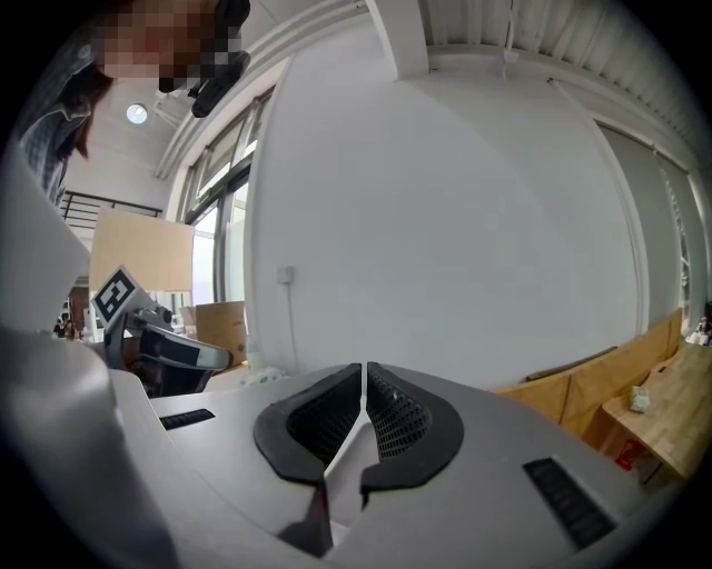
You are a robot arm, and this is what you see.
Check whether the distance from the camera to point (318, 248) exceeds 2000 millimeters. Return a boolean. False
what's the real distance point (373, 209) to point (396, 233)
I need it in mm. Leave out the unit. 153
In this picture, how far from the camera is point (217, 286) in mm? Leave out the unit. 1512
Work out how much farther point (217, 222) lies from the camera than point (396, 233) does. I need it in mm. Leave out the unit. 933
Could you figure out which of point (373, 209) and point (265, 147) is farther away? point (265, 147)
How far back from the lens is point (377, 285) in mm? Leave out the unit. 680
